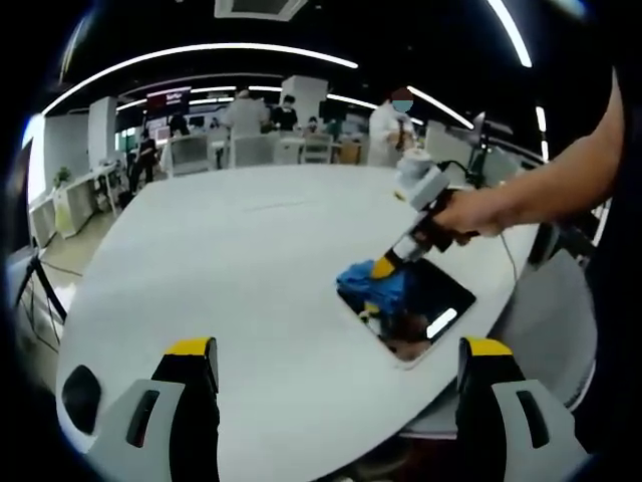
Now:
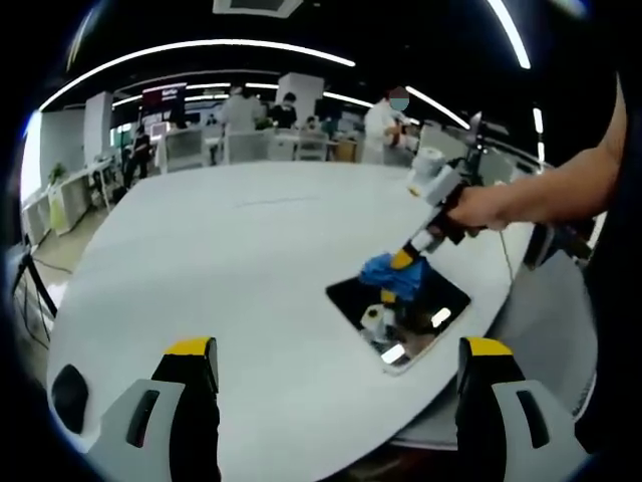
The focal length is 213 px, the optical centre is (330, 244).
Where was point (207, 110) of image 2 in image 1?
[211, 114]
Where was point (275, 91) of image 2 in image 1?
[279, 94]
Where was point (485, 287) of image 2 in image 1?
[489, 286]
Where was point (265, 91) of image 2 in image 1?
[269, 94]
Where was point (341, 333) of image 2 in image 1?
[346, 332]
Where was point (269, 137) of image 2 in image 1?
[274, 140]
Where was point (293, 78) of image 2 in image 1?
[296, 81]
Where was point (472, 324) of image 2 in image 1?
[475, 323]
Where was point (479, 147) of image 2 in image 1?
[484, 146]
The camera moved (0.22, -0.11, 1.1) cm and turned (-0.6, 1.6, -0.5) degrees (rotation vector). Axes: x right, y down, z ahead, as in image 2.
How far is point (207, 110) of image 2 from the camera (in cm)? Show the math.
In image 1: (211, 114)
Lens distortion: too large to triangulate
Estimated depth ≈ 295.5 cm
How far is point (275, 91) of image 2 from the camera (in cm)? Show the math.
In image 1: (279, 94)
Lens distortion: too large to triangulate
Estimated depth ≈ 357.5 cm
